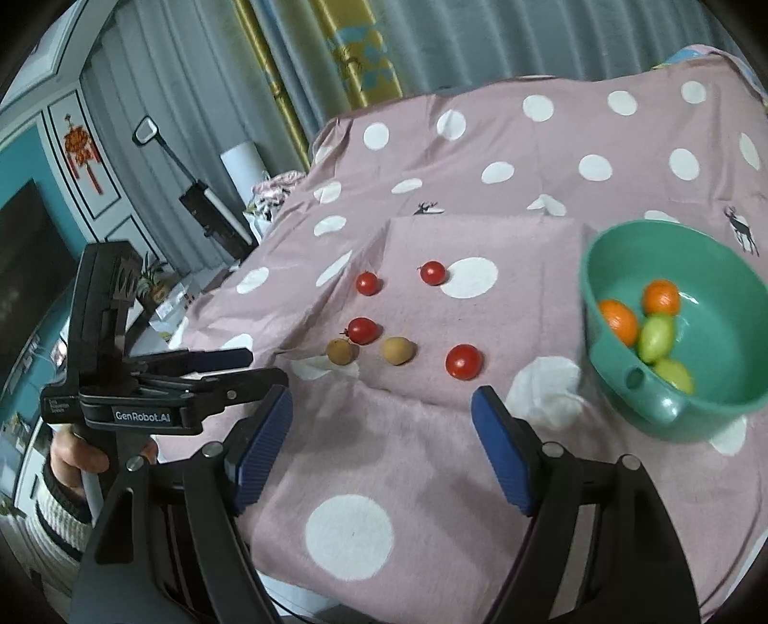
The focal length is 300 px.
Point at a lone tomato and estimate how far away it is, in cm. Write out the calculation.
Position in the image: (463, 361)
Edges: (448, 352), (480, 373)
Apparent size = sqrt((480 - 448)**2 + (373 - 352)**2) = 38 px
Real size ~ 3.1 cm
Depth = focal length * real size / apparent size = 300 * 3.1 / 38 = 24.5 cm
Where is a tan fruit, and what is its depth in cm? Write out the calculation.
Position in the image: (342, 352)
Edges: (328, 343), (354, 360)
Apparent size = sqrt((354 - 328)**2 + (360 - 343)**2) = 31 px
Real size ~ 3.1 cm
Depth = focal length * real size / apparent size = 300 * 3.1 / 31 = 30.0 cm
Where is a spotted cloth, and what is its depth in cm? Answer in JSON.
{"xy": [480, 144], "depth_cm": 52.9}
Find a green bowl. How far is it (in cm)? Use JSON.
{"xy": [624, 384], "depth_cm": 11.3}
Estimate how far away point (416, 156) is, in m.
0.603
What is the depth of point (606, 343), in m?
0.131
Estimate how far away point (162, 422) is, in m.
0.103
